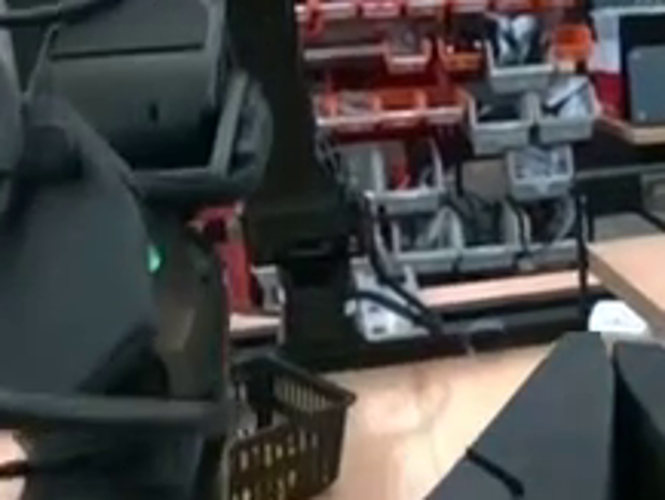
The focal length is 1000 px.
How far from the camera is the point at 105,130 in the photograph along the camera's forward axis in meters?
0.328

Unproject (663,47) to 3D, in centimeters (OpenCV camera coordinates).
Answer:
(73.3, -44.9, 210.4)

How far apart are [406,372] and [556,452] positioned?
0.657 m

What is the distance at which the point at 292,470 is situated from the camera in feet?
1.811

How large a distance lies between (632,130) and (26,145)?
2015mm

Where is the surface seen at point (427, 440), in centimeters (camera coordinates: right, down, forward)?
(6.0, 11.5, 60.8)

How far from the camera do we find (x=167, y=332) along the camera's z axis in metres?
0.281

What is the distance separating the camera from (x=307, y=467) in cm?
55.6

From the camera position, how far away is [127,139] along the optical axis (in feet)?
1.071

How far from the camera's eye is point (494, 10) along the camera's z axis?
7.058ft

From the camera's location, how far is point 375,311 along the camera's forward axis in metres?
0.773

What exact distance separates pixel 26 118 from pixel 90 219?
1.25 inches

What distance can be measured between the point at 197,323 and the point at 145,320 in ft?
0.161

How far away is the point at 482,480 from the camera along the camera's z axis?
70mm

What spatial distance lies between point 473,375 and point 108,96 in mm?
426

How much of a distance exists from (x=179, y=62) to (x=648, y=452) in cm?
28.4

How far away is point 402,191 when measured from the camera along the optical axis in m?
2.264

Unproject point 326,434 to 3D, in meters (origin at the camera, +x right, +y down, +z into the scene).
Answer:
(-0.001, 0.100, 0.556)
